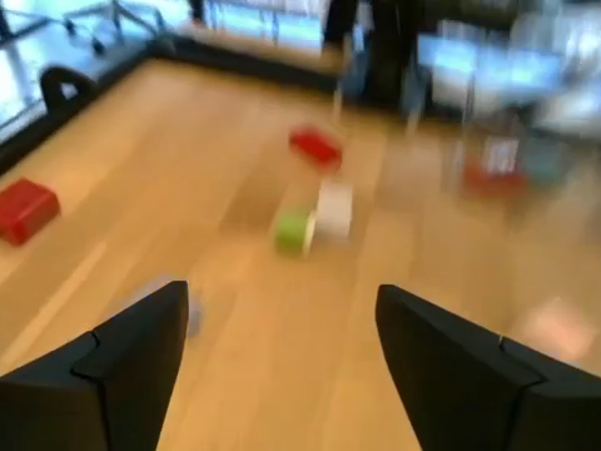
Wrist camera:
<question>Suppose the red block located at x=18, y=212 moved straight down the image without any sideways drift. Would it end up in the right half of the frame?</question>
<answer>no</answer>
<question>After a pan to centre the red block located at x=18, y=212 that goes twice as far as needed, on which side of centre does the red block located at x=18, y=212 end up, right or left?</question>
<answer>right</answer>
